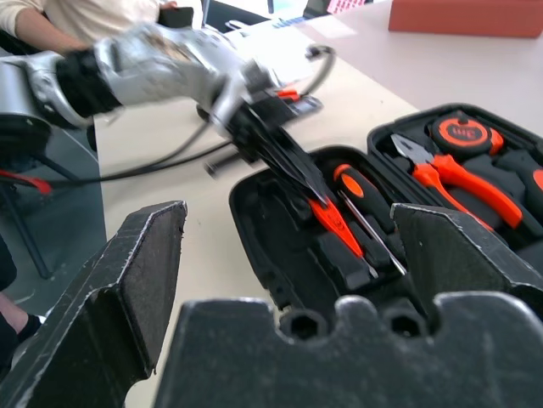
Q: How far does the small orange tester screwdriver @ (335, 224) lie from the point of view of this shot?
A: I'd say 27.2cm.
Q: Could you check which is nearer to the camera, the point at (390, 260) or the point at (372, 36)?
A: The point at (390, 260) is nearer the lens.
Q: Distance from the small orange tester screwdriver @ (335, 224) to the point at (372, 36)?
A: Roughly 47.1cm in a straight line.
Q: Between the point at (84, 69) and the point at (153, 218), what's closest to the camera?
A: It looks like the point at (153, 218) is nearer.
Q: depth of the point at (479, 377)
A: 4.0cm from the camera.
Q: What's the 3D distance the point at (153, 218) to the point at (84, 69)?
A: Roughly 26.1cm.
Q: what depth is the point at (501, 291) at
A: The depth is 6.0cm.
Q: Is the point at (307, 189) less than 10cm out from the lens? (Y/N)
A: N
